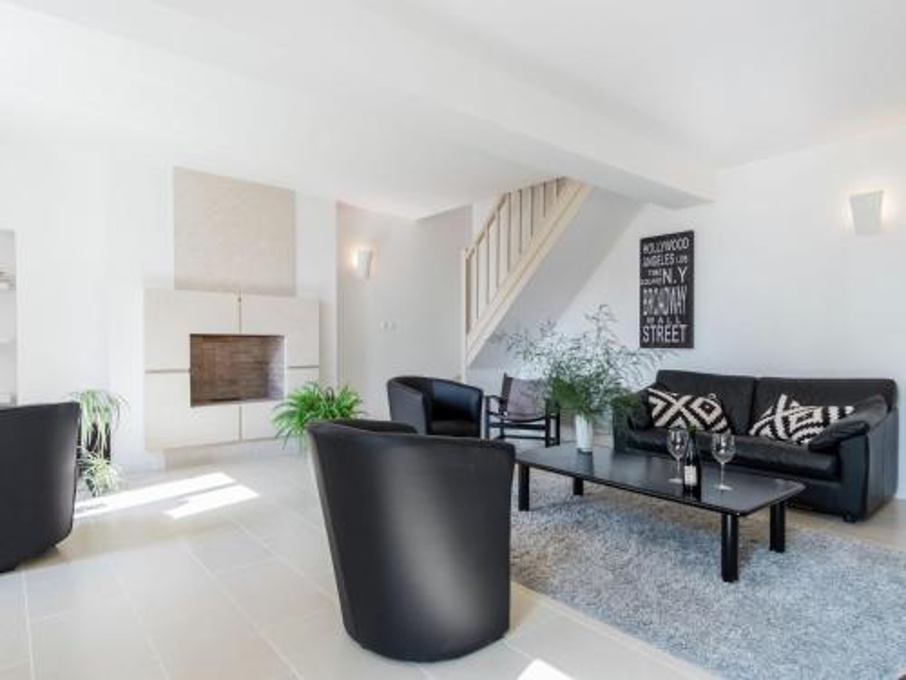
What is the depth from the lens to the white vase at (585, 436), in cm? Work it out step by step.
Edge pixels: (584, 414), (584, 452)
Real size across the line of sight ≈ 24.8 cm
Size in pixels = 452 - 414 = 38 px
Focal length ≈ 560 px
Distance from the camera = focal length · real size / size in pixels = 560 · 24.8 / 38 = 365.5 cm
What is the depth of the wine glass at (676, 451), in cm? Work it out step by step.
Edge pixels: (678, 425), (678, 484)
Real size across the line of sight ≈ 31.0 cm
Size in pixels = 484 - 425 = 59 px
Distance from the camera = focal length · real size / size in pixels = 560 · 31.0 / 59 = 294.2 cm
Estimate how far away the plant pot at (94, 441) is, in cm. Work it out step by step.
Edge pixels: (77, 443), (111, 443)
Real size across the line of sight ≈ 25.4 cm
Size in pixels = 111 - 77 = 34 px
Distance from the camera = focal length · real size / size in pixels = 560 · 25.4 / 34 = 418.4 cm
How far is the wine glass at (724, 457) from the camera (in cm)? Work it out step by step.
Edge pixels: (723, 432), (723, 490)
Real size across the line of sight ≈ 30.1 cm
Size in pixels = 490 - 432 = 58 px
Distance from the camera = focal length · real size / size in pixels = 560 · 30.1 / 58 = 290.6 cm
